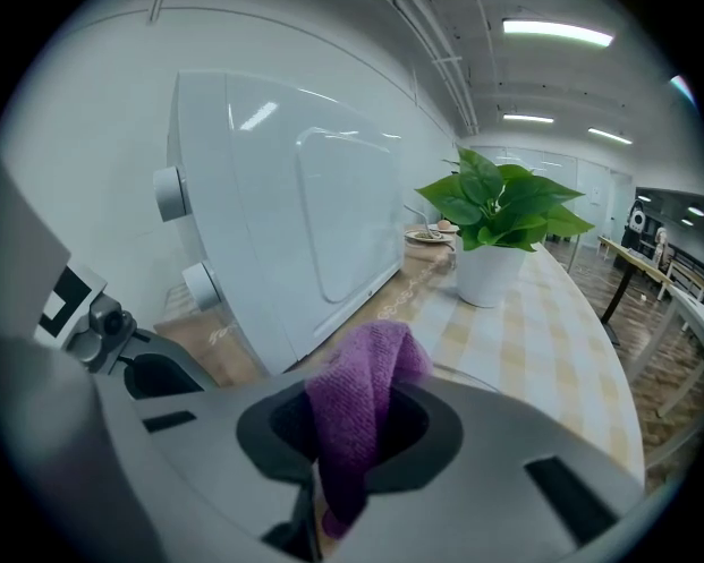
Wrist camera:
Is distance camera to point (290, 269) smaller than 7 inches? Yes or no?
yes
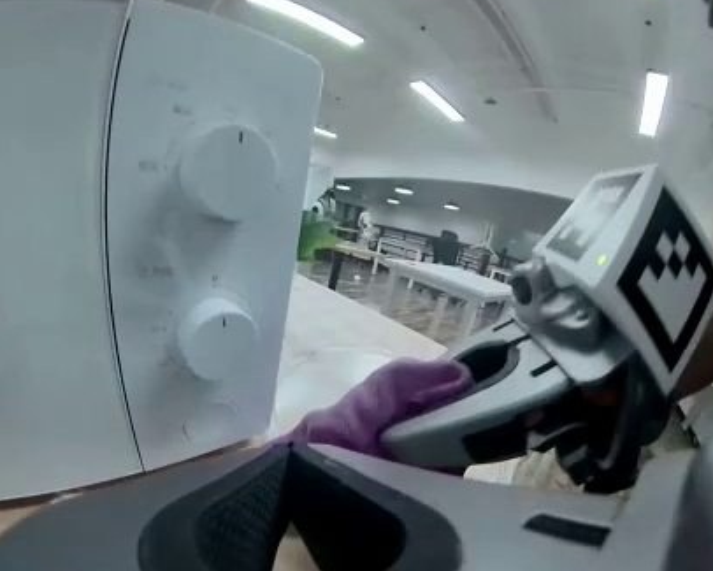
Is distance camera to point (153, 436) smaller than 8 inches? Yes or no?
yes
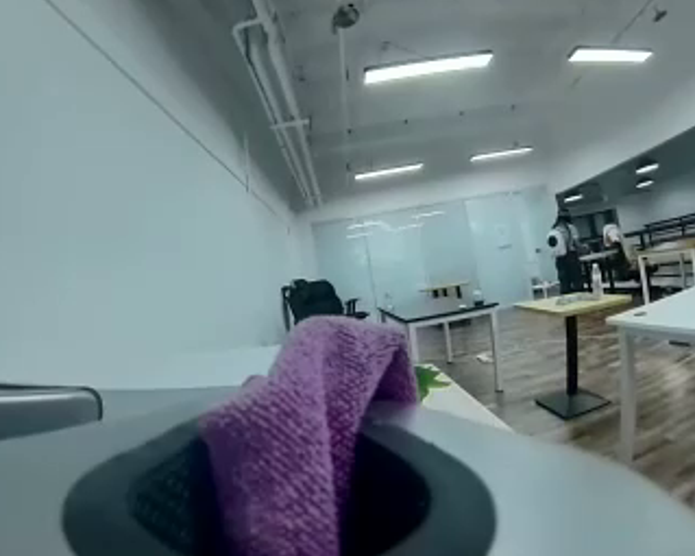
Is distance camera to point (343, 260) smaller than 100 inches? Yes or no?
no
